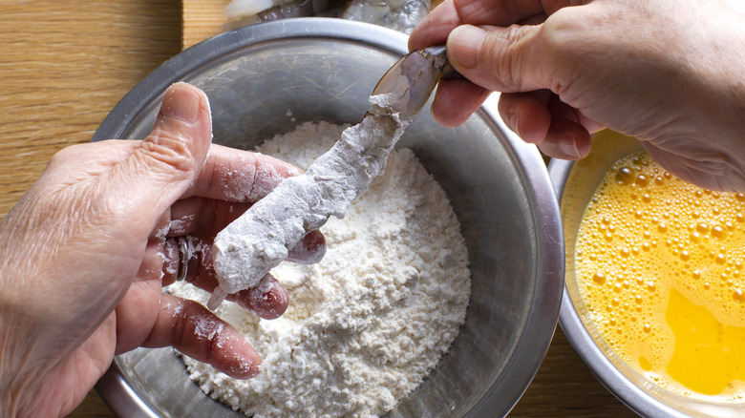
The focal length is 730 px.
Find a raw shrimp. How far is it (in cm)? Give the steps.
Pixel: (325, 178)
Edge pixels: (208, 306), (445, 54)
Size in pixels = sqrt((445 - 208)^2 + (306 - 54)^2) = 346 px
Real size: about 13.5 cm
Distance from the camera = focal length * real size / size in pixels = 730 * 13.5 / 346 = 28.5 cm
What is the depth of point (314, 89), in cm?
35.5
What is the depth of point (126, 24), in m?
0.386
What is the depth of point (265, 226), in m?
0.284
